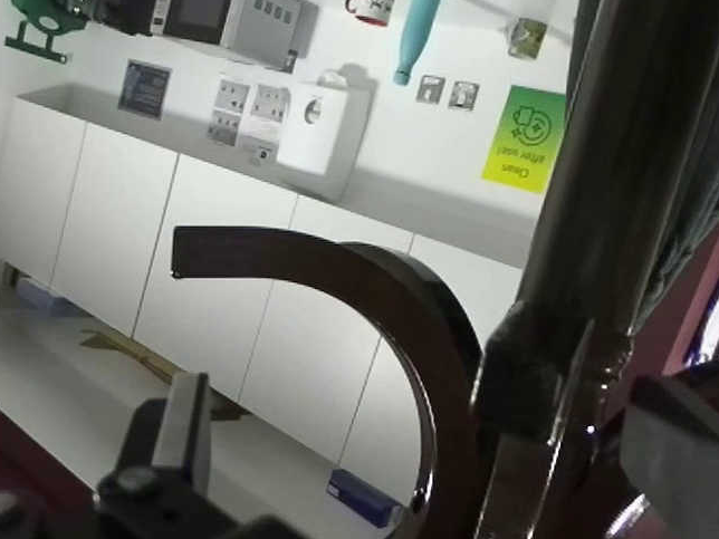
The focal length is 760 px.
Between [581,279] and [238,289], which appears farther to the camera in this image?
[238,289]

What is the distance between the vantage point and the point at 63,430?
2.71 m

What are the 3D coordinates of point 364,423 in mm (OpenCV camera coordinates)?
(11, 457, 2258)

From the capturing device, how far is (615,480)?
26.0 cm

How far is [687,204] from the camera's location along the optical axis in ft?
1.10

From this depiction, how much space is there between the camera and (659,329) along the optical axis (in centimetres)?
154.3

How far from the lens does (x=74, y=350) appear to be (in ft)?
10.64

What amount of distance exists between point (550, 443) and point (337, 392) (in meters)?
2.10

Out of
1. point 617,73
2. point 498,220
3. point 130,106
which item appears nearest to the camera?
point 617,73

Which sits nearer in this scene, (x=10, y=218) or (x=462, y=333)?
(x=462, y=333)

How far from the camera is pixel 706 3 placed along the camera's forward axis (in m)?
0.26

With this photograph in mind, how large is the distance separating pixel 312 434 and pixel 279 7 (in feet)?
4.76

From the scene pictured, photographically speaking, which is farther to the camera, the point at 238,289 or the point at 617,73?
the point at 238,289

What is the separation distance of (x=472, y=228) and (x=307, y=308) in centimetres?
56.6

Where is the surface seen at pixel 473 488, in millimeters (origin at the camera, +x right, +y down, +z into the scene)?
(40, 78, 274)

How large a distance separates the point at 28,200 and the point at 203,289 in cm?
115.5

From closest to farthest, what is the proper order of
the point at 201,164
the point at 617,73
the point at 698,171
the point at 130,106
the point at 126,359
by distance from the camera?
the point at 617,73 < the point at 698,171 < the point at 201,164 < the point at 126,359 < the point at 130,106

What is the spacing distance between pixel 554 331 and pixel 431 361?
4.1 cm

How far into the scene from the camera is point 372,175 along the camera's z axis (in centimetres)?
263.3

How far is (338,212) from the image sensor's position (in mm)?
2366

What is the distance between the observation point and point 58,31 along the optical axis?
3.40m

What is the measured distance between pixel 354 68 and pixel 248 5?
1.377 ft

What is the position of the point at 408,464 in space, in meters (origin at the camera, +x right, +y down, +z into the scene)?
(0.133, 0.555, 2.171)
